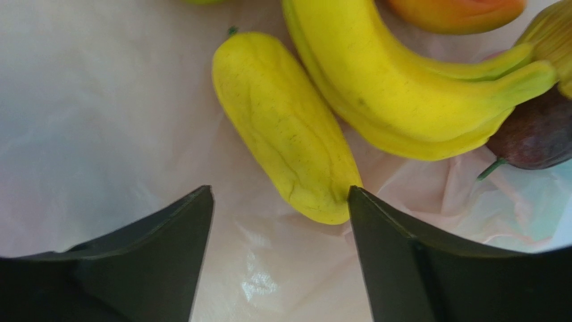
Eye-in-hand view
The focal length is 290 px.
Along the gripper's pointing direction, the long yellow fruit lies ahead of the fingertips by 2 centimeters.
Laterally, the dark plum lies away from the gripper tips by 14 centimeters to the right.
